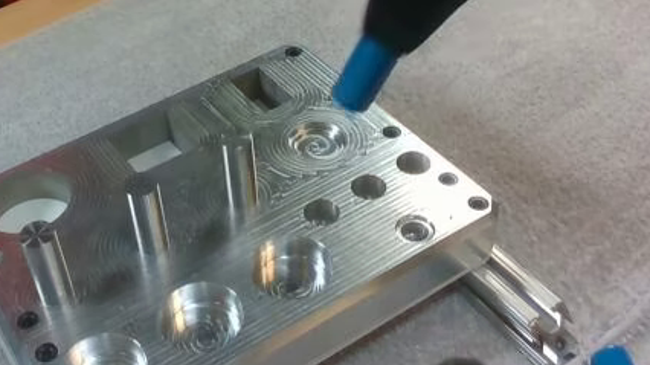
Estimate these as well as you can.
The spot occupied by the blue cylinder located at (x=365, y=72) is where the metal fixture located at (x=168, y=228) needs to end up; what move in the camera's left/right, up/down and forward/back directions gets it there? Give it in cm.
=> right by 7.7cm / up by 6.7cm / back by 15.6cm
Is the blue cylinder located at (x=365, y=72) under 3.6cm across? Answer yes or no.
=> yes
